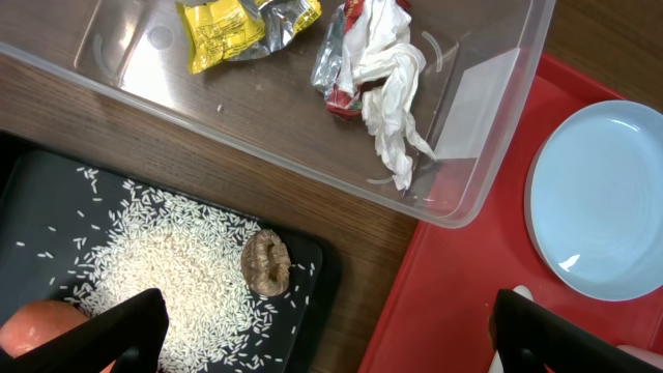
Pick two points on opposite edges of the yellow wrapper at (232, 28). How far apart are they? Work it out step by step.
Physical size: about 5.6 cm
Edge pixels: (190, 37), (263, 23)
Apparent size = sqrt((263 - 190)^2 + (37 - 23)^2) = 74 px
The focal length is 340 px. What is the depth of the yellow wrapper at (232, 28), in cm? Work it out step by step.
Depth = focal length * physical size / apparent size = 340 * 5.6 / 74 = 25.7 cm
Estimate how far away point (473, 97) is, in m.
0.254
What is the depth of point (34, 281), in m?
0.252
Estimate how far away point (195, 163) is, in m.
0.273
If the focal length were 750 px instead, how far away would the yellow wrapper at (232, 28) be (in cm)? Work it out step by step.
Depth = focal length * physical size / apparent size = 750 * 5.6 / 74 = 56.8 cm
